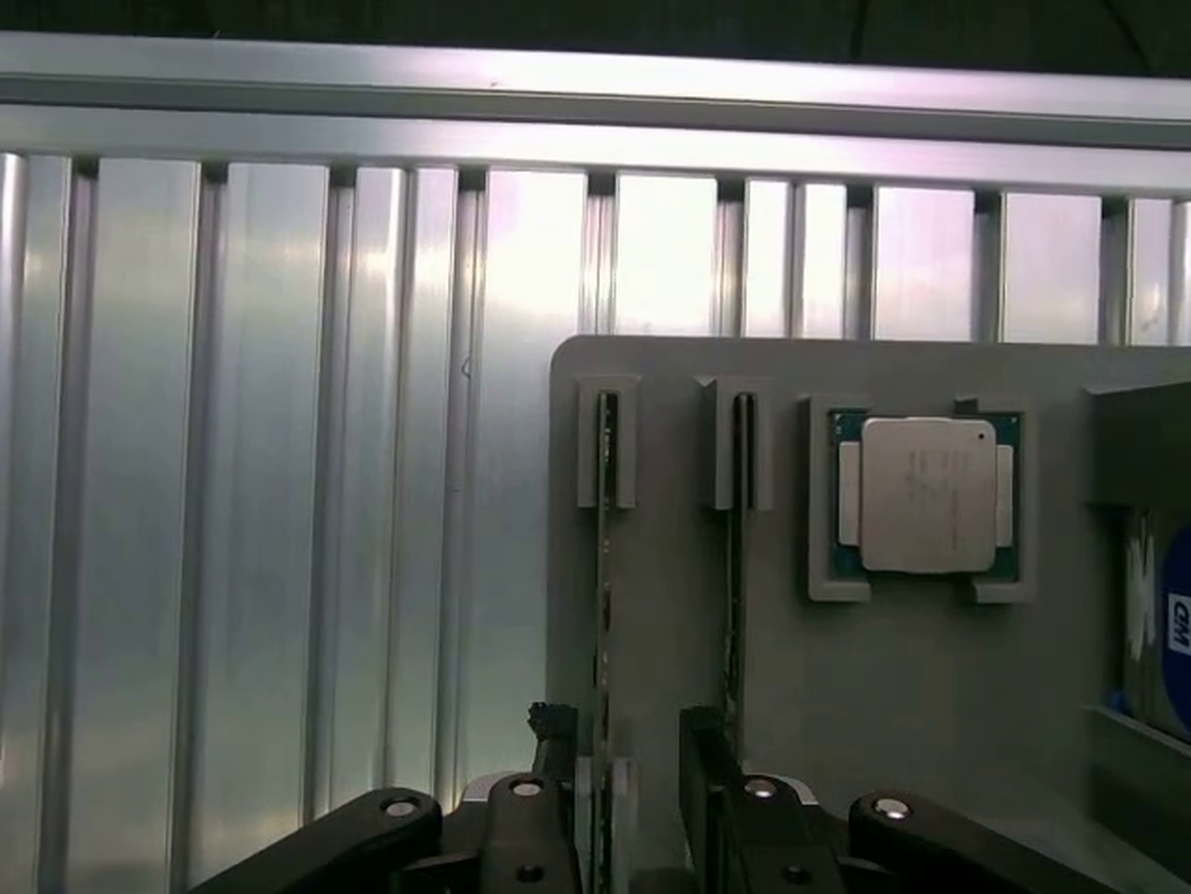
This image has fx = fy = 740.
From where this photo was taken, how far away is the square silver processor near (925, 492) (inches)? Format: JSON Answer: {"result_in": 7.9}
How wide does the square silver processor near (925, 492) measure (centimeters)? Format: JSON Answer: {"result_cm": 3.8}
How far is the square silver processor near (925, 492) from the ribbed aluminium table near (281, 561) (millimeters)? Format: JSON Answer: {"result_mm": 189}
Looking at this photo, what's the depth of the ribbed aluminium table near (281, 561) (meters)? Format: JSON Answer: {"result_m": 0.222}
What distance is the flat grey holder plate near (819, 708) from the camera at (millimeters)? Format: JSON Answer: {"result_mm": 213}
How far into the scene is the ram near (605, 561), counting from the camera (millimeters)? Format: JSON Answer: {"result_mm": 201}
